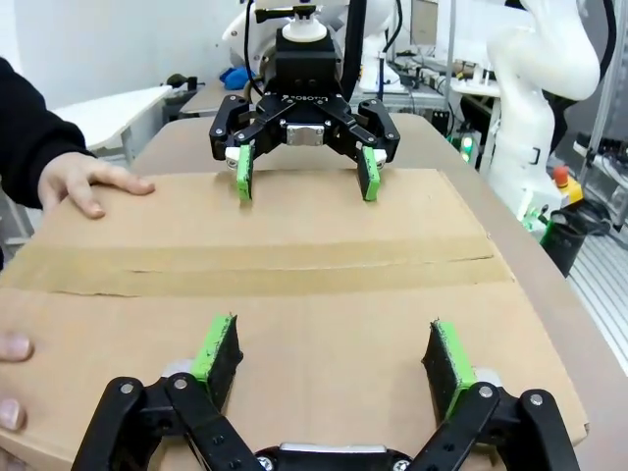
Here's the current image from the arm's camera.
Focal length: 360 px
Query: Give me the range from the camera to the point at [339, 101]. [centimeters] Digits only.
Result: 29.8
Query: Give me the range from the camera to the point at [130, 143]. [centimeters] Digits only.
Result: 93.8
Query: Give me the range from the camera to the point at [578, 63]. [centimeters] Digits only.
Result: 39.8
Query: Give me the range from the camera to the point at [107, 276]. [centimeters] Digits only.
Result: 18.5
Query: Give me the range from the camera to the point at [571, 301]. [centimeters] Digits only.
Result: 30.6
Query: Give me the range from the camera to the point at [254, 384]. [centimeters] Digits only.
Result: 13.3
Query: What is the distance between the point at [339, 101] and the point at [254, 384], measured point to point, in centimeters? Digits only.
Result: 24.8
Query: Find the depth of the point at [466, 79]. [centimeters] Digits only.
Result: 160.7
